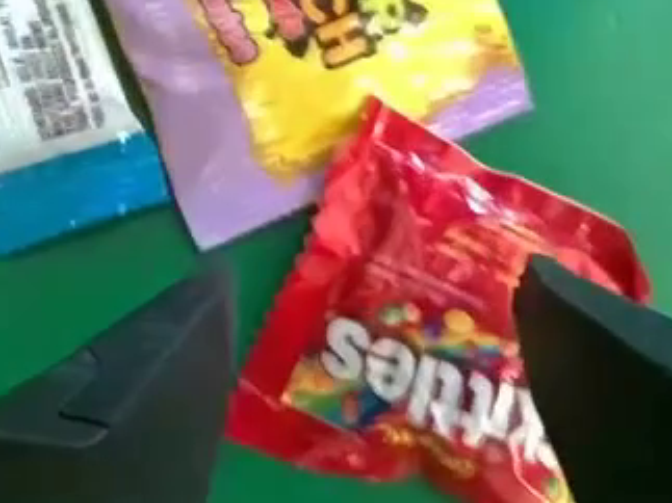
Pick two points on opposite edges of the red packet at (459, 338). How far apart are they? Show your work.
Actual span ≈ 6.6 cm
Edge pixels: (406, 476), (521, 179)
Apparent span = √((521 - 406)² + (476 - 179)²) = 318 px
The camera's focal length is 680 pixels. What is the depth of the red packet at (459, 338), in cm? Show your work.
Distance = focal length × actual span / apparent span = 680 × 6.6 / 318 = 14.1 cm
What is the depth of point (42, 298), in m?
0.117
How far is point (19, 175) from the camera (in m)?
0.114
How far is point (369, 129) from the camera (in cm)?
13.6
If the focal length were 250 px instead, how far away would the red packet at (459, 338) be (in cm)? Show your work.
Distance = focal length × actual span / apparent span = 250 × 6.6 / 318 = 5.2 cm
